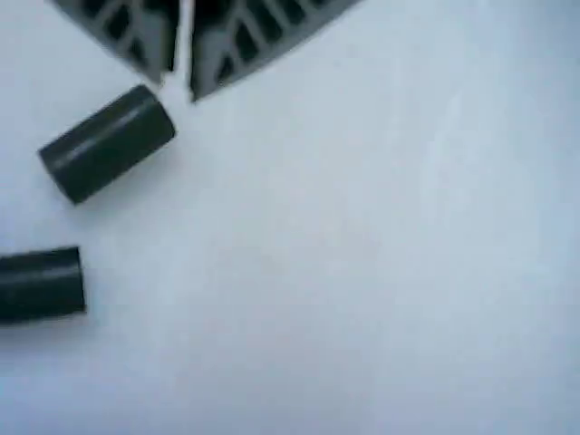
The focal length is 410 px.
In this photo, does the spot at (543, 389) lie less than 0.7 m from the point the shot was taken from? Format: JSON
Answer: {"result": true}
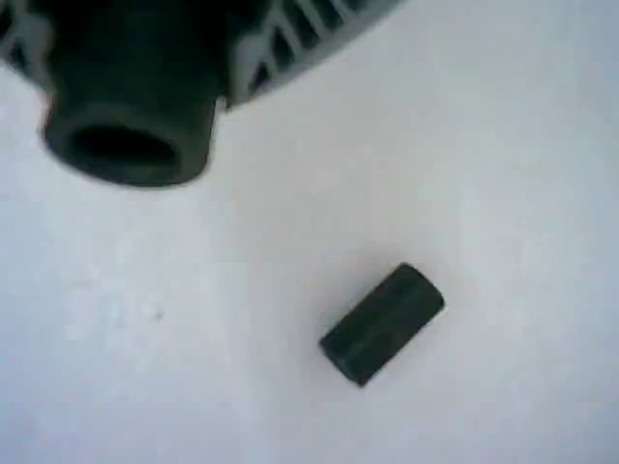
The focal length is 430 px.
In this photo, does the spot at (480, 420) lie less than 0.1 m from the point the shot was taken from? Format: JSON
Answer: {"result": false}
